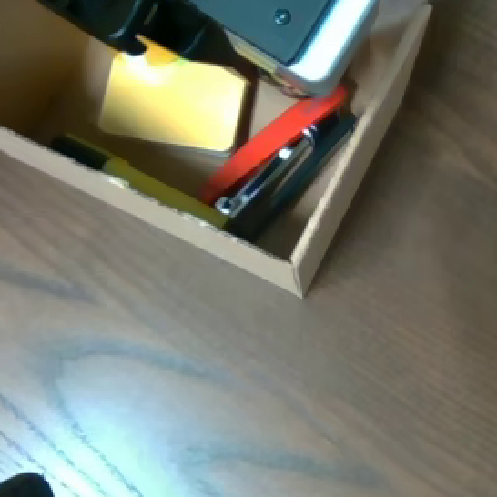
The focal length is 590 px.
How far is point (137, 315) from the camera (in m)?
0.336
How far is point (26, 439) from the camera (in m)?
0.326
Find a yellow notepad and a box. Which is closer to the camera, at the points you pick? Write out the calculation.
Yellow notepad: pixel (172, 104), depth: about 33.6 cm
Box: pixel (6, 68), depth: about 30.0 cm
Depths: 30.0 < 33.6
Closer: box
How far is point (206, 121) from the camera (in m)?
0.335
